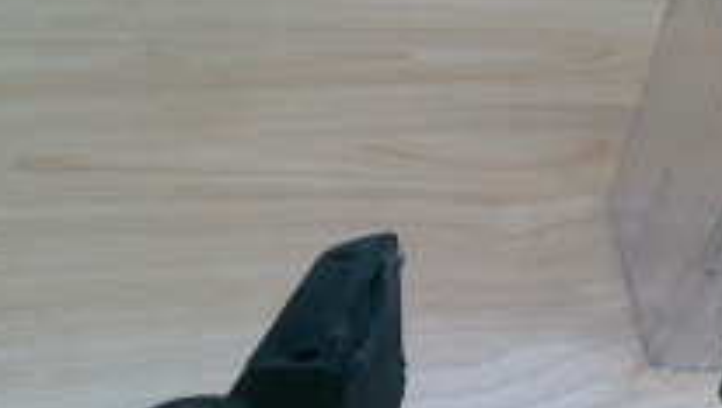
Need the farther of pixel 378,85 and pixel 116,249 from the camera. pixel 378,85
Quick check: how far is pixel 235,127 from pixel 643,312 in centimetres? 16.4 cm
How far into the scene is pixel 130,120, counting from the camera in centimetres? 29.8 cm
How far is it from pixel 378,85 over to pixel 524,406 in centimetres? 15.3 cm
camera to pixel 615,395 distance pls
Measure in centimetres. 22.2 cm
